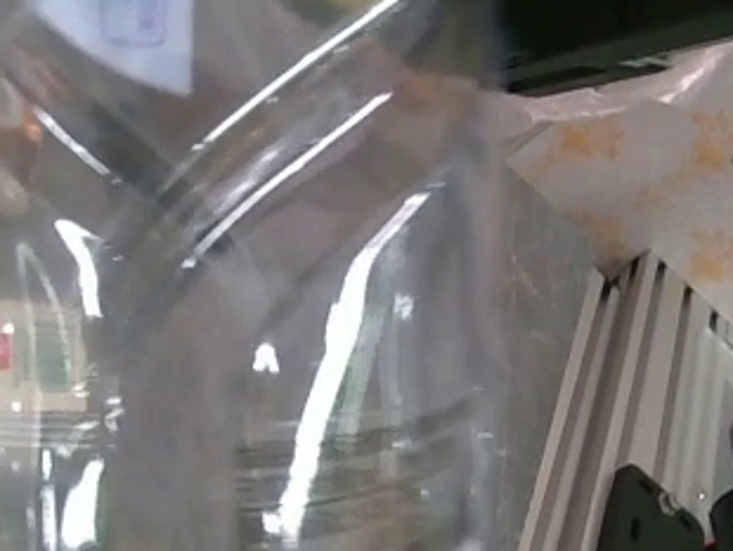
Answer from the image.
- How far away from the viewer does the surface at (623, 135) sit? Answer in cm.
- 67.3 cm
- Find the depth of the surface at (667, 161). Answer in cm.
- 67.2 cm
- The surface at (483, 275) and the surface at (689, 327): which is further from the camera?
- the surface at (689, 327)
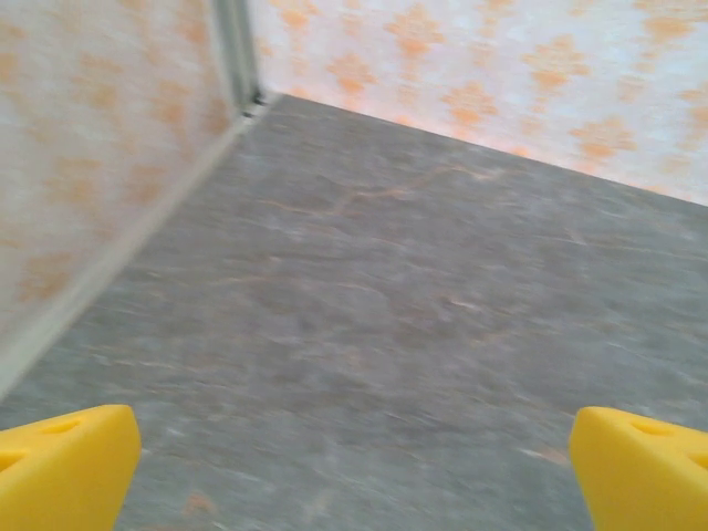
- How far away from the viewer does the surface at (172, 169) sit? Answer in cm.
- 51.7 cm
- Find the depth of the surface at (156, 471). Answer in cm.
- 28.4 cm
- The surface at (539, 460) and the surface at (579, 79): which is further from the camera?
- the surface at (579, 79)
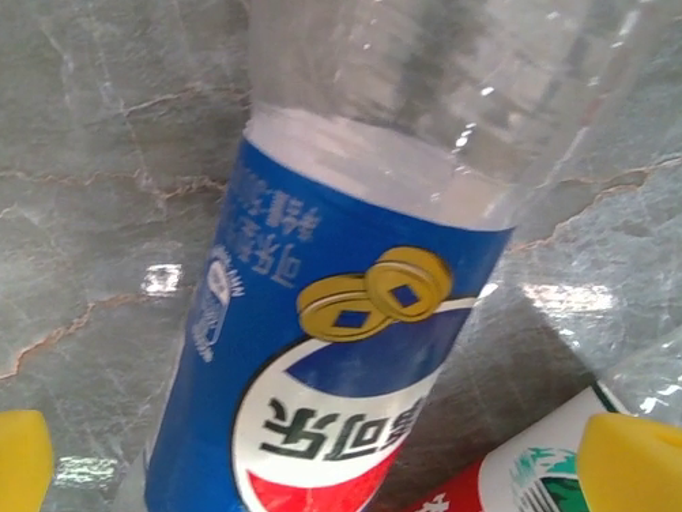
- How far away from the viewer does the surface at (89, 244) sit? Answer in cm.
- 13.2 cm
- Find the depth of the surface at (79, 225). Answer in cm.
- 13.0 cm
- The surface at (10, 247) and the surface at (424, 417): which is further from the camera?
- the surface at (424, 417)
